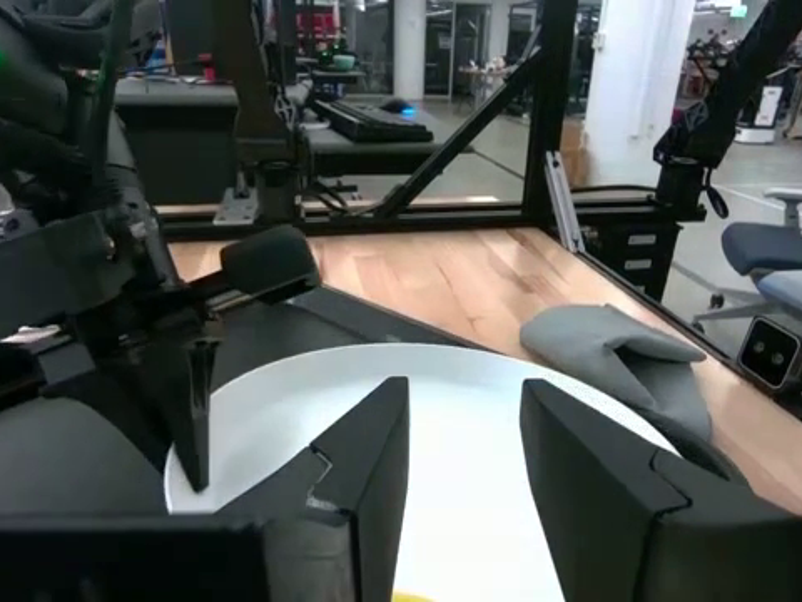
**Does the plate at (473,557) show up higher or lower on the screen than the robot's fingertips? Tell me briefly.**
In the camera image, the plate at (473,557) appears lower than the robot's fingertips.

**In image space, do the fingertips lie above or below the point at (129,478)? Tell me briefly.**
In the photo, the fingertips are above the point at (129,478).

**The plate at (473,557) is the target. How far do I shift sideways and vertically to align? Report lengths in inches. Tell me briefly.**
Roughly 0.7 inches right and 5.8 inches down.

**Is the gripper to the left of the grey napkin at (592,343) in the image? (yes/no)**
Yes

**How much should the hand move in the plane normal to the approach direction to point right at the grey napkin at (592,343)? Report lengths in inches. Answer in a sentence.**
It's 4.3 inches right and 3.8 inches down in the gripper's frame.

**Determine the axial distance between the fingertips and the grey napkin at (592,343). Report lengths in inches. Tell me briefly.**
9.8 inches more.

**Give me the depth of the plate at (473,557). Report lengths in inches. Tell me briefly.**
Around 10.2 inches.

